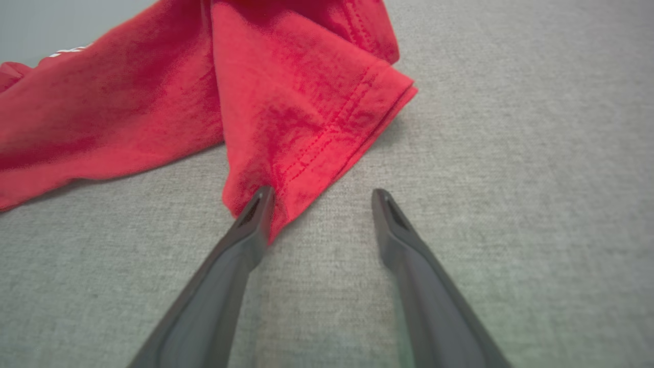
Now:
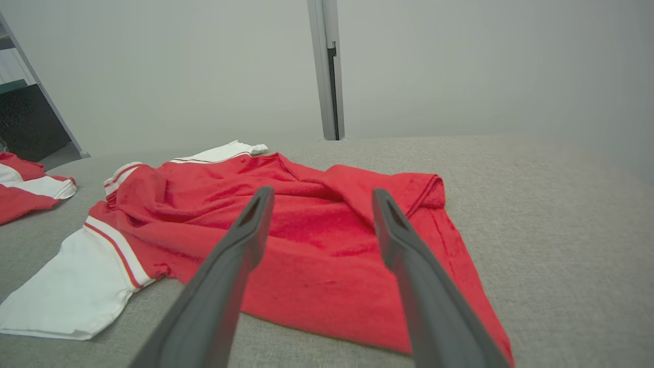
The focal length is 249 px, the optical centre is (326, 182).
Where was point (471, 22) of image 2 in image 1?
out of view
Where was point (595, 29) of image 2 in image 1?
out of view
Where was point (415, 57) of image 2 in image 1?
out of view
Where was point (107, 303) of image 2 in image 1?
out of view
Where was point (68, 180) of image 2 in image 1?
out of view
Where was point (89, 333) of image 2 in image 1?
out of view
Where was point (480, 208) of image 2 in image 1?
[539, 74]
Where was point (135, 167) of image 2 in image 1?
out of view
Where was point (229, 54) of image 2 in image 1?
out of view
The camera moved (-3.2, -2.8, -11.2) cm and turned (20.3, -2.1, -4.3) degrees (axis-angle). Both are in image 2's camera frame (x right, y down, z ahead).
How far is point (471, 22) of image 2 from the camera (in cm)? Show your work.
Same point in image 1: out of view, so can't triangulate
Depth by eye ≈ 53.4 cm
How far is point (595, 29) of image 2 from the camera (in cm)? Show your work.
Same point in image 1: out of view, so can't triangulate
Depth by eye ≈ 49.1 cm
